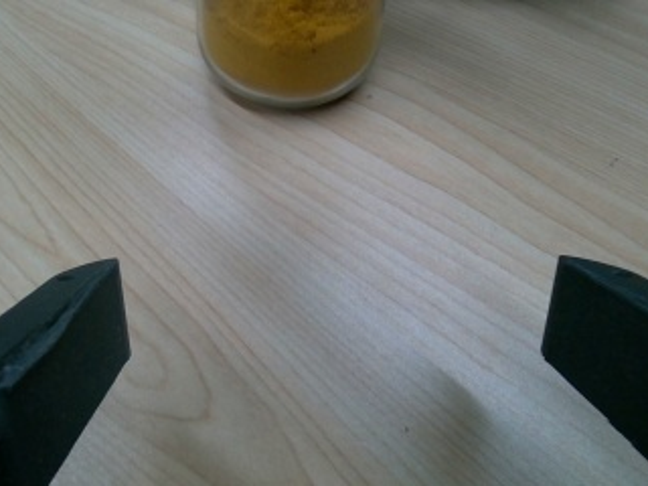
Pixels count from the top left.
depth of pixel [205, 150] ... 7.2 in.
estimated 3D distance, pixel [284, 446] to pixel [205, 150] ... 4.7 in.
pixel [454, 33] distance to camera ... 8.9 in.
